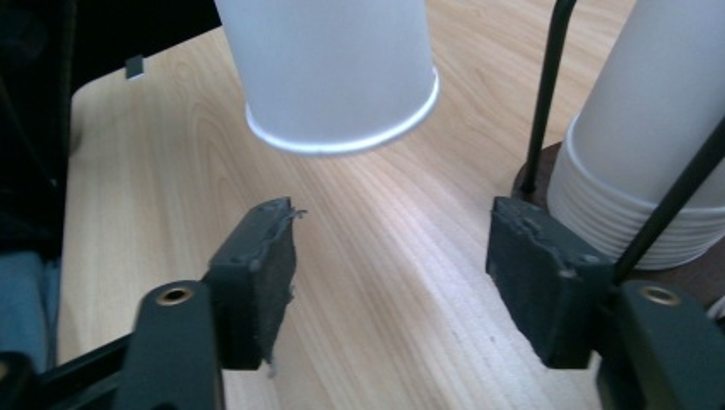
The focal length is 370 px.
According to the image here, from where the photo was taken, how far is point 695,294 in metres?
0.17

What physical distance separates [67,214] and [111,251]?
0.239 ft

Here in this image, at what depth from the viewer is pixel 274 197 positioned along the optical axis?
10.43 inches

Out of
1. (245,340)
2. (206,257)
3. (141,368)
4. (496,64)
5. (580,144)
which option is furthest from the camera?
(496,64)

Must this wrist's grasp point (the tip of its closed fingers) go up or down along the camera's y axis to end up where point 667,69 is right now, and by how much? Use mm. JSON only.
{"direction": "up", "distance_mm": 50}

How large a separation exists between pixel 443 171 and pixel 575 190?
3.62 inches

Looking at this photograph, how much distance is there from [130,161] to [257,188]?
0.14 meters

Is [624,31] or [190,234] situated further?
[190,234]

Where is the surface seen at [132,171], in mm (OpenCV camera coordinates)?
(-195, -28, 314)

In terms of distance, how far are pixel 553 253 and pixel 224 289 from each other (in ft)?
0.21

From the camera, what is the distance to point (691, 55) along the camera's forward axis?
0.360 feet

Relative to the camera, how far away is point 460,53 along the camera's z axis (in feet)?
1.07

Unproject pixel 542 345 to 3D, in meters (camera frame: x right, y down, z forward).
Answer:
(0.038, 0.029, 0.077)

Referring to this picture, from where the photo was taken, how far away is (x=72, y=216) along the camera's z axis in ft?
0.97

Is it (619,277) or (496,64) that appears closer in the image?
(619,277)

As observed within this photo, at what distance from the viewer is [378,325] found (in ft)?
0.64

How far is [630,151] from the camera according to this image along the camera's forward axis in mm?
139

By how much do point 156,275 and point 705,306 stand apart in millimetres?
296

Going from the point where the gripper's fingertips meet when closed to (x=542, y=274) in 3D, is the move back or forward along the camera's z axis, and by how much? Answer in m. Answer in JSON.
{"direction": "back", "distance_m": 0.036}

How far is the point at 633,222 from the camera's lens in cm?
15.3

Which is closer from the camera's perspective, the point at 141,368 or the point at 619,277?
the point at 141,368

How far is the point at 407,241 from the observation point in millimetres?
223

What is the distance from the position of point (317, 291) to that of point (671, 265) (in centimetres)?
17.6

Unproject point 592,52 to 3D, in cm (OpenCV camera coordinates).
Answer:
(18.5, -12.3, 29.6)

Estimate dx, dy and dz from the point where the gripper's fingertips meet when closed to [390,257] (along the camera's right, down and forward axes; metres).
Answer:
(0.008, 0.024, 0.106)

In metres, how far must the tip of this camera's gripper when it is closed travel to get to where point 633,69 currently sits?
0.10

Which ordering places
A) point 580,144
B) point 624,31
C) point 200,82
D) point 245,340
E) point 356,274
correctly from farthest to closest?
point 200,82, point 356,274, point 580,144, point 624,31, point 245,340
